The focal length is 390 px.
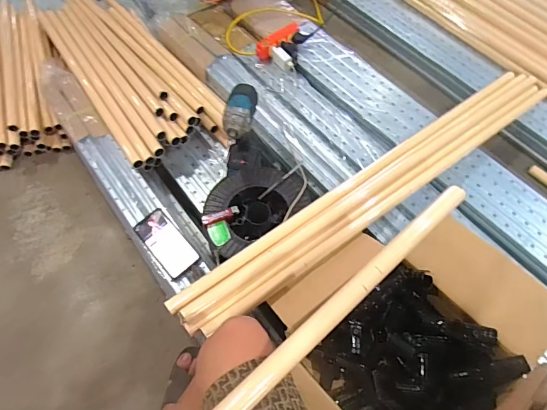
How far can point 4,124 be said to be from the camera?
1110 millimetres

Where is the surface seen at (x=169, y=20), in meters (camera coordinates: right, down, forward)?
(-0.331, -0.590, 1.229)

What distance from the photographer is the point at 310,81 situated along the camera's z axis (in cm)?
119.0

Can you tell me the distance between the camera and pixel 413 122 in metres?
1.116

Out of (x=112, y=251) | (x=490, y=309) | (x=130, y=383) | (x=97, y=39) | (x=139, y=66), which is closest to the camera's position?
(x=490, y=309)

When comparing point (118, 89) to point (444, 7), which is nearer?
point (118, 89)

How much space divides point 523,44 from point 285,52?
752mm

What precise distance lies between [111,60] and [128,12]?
12.94 inches

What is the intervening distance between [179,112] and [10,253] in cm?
58.0

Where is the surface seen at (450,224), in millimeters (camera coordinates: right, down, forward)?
(352, 38, 769)

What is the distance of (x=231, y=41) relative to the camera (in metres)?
1.238

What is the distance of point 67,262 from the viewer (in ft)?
3.318

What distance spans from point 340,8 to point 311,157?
0.724m

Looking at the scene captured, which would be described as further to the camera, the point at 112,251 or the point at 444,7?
the point at 444,7

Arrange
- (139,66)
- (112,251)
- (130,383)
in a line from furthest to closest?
(139,66), (112,251), (130,383)

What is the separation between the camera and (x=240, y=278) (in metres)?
0.733

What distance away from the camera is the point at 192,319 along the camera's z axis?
67.6 centimetres

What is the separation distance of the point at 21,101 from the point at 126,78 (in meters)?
0.354

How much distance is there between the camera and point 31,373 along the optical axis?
896 mm

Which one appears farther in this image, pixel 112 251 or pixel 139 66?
pixel 139 66

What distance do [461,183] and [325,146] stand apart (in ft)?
1.204

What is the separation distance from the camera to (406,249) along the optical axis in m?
0.506

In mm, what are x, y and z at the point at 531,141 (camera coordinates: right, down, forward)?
(741, -184, 1110)
